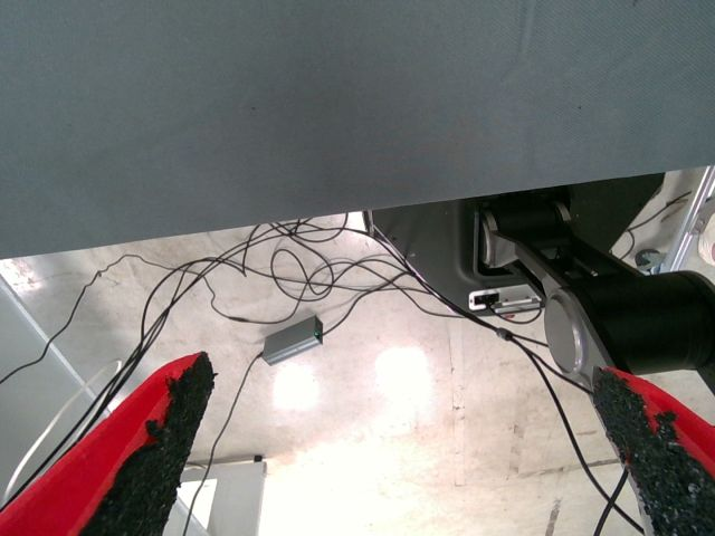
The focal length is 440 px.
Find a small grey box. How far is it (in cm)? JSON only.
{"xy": [298, 337], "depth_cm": 138.4}
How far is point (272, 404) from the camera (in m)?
1.682
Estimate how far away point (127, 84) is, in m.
0.189
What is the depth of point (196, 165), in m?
0.213
